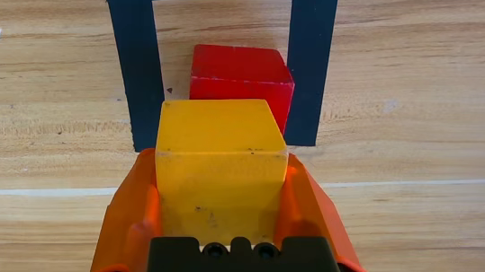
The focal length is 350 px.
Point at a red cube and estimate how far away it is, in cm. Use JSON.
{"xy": [225, 73], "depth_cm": 14.0}
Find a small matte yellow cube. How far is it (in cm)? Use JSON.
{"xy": [221, 153], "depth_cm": 10.9}
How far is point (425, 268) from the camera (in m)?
0.25
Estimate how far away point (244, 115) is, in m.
0.13
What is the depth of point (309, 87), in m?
0.18
